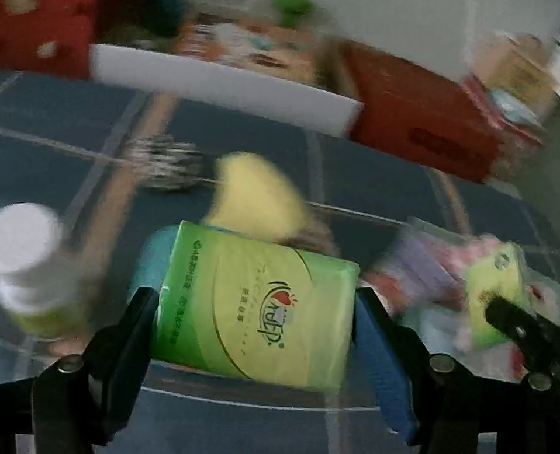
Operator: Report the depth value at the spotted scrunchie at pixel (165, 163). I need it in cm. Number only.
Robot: 31.3
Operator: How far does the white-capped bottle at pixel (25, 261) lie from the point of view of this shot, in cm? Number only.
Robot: 15.6
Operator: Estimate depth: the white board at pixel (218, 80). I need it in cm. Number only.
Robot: 47.5
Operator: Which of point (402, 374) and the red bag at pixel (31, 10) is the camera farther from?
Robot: red bag at pixel (31, 10)
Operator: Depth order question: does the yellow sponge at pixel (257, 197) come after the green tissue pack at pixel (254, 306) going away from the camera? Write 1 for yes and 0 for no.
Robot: 1
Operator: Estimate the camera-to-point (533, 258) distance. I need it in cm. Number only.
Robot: 48.3
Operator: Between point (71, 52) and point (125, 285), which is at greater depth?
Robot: point (71, 52)
